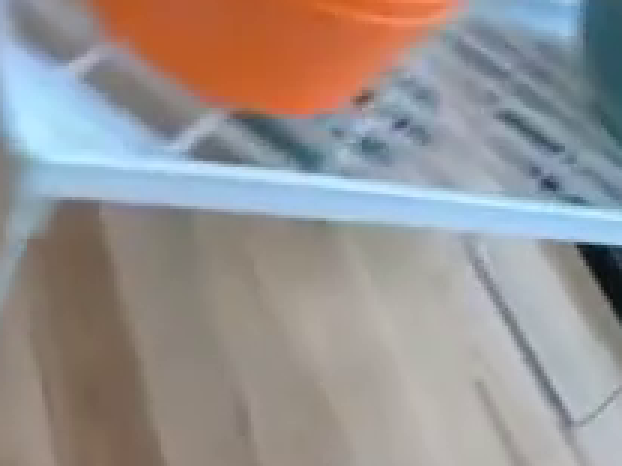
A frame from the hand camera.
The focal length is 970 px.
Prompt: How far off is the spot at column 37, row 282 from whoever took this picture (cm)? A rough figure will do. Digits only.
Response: 40

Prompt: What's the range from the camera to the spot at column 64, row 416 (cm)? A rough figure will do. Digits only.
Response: 36

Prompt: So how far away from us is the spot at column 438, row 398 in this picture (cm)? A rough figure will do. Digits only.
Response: 47

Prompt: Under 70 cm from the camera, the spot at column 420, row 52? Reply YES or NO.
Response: YES

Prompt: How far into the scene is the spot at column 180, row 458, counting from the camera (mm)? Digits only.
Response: 371

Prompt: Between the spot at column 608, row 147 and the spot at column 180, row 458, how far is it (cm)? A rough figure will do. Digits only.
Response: 20

